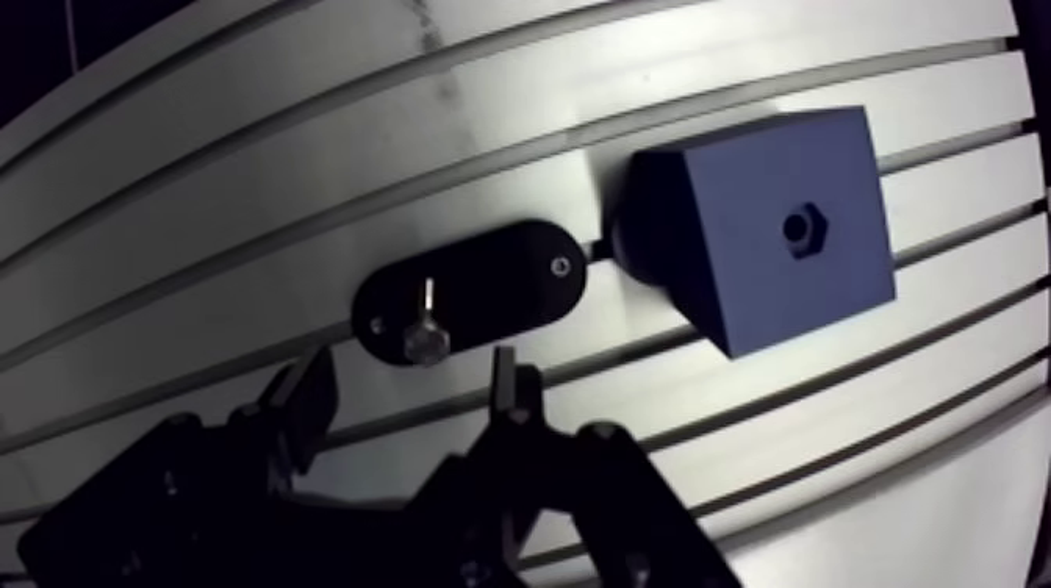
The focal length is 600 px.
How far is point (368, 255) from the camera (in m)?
0.257
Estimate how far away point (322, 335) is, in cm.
27.2
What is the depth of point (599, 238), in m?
0.258
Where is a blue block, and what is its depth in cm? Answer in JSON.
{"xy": [749, 222], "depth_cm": 18.6}
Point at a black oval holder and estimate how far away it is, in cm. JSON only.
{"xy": [509, 274], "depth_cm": 25.0}
